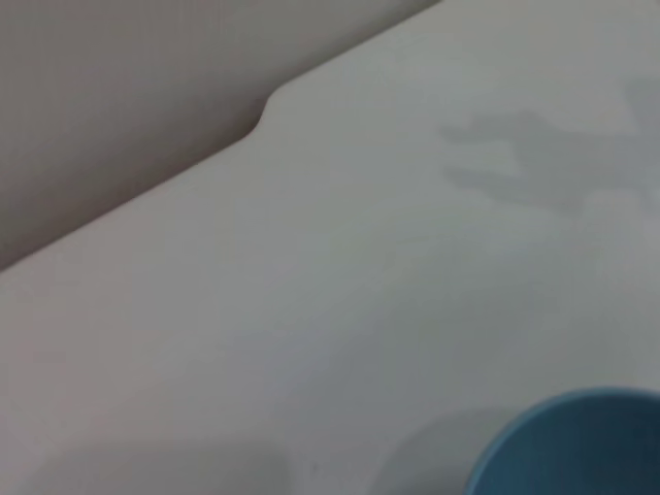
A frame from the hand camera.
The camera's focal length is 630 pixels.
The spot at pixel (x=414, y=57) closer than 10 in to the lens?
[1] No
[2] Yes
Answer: 1
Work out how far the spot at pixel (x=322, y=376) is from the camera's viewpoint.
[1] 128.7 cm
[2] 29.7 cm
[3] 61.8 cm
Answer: 2
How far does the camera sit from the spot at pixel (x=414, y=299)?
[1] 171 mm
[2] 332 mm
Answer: 2
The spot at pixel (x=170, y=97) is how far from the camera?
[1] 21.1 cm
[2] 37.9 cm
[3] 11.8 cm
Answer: 2
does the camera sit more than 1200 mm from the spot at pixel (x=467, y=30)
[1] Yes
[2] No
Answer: 2
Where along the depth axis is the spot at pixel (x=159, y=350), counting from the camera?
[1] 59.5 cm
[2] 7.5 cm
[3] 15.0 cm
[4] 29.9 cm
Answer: 4
